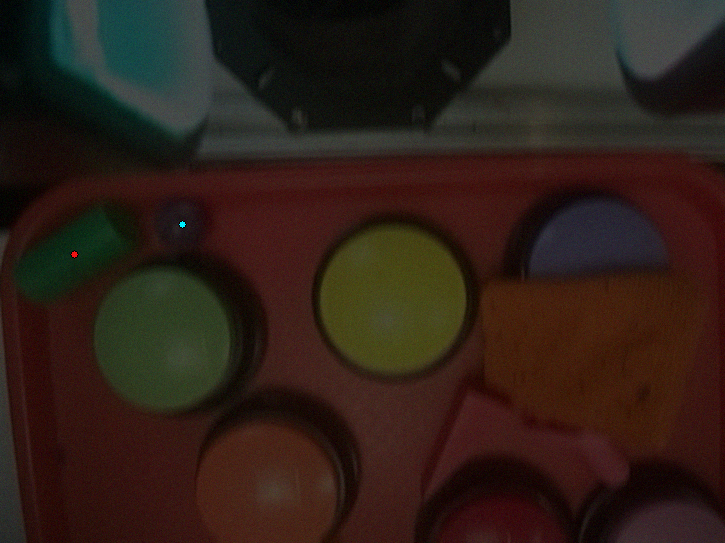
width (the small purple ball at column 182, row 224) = 28 millimetres
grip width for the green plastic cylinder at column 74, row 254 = 31 millimetres
